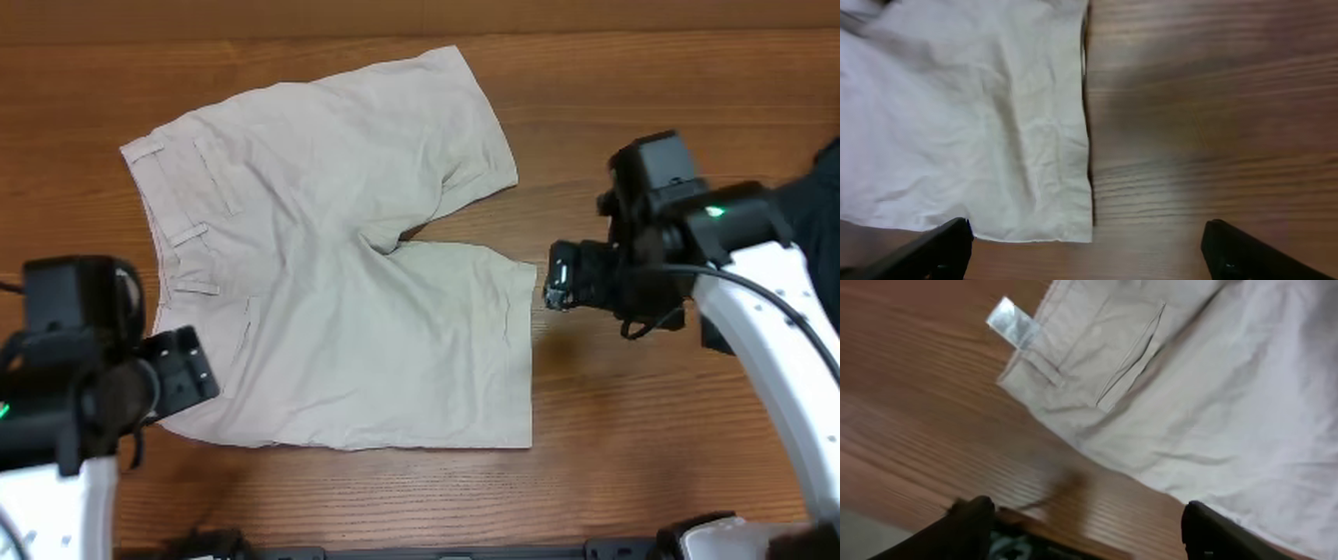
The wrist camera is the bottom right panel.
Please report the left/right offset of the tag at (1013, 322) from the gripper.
Left: 8.9 cm.
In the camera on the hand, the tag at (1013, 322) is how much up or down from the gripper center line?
Up: 4.5 cm.
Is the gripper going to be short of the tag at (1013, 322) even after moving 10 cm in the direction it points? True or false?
True.
